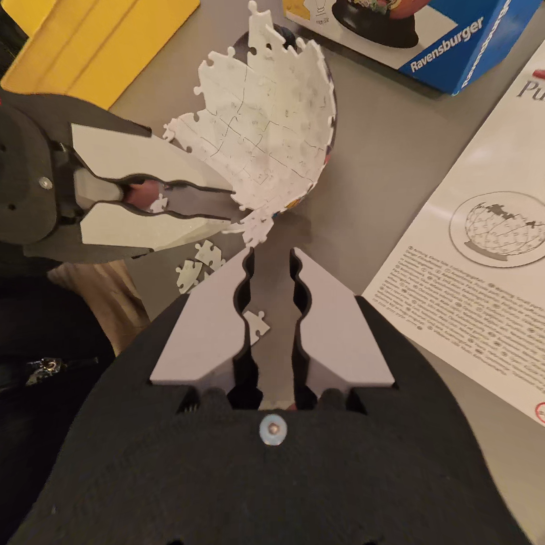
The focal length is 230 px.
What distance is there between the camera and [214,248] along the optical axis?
0.238 m

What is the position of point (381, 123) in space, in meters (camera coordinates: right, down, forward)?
(0.088, -0.121, 0.186)

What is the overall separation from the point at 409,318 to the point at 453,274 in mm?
39

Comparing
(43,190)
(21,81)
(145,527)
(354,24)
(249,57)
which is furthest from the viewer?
(21,81)

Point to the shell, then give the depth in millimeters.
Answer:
(265,132), 179 millimeters

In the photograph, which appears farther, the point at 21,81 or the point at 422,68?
the point at 21,81

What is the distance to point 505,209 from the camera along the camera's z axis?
0.144 m

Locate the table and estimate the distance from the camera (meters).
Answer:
(152, 279), 0.272 meters

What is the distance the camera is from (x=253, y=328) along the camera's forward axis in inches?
8.04

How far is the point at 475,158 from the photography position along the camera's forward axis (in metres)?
0.154

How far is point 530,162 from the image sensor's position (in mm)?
142

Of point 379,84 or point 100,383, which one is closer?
point 100,383

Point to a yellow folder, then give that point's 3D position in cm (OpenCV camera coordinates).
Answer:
[88, 44], at (-24.2, -30.0, 30.1)

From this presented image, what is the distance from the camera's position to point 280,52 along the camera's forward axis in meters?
0.140

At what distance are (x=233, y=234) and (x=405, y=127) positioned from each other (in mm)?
170

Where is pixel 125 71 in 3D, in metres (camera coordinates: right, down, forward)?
(-0.220, -0.301, 0.343)

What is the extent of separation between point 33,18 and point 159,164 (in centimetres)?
54.8

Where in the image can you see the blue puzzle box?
(442, 44)

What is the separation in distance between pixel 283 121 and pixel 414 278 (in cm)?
14.5

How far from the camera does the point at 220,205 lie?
9.63 inches

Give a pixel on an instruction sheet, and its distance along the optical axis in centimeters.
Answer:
(472,251), 14.7 centimeters

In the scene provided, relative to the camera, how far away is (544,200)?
0.450 ft
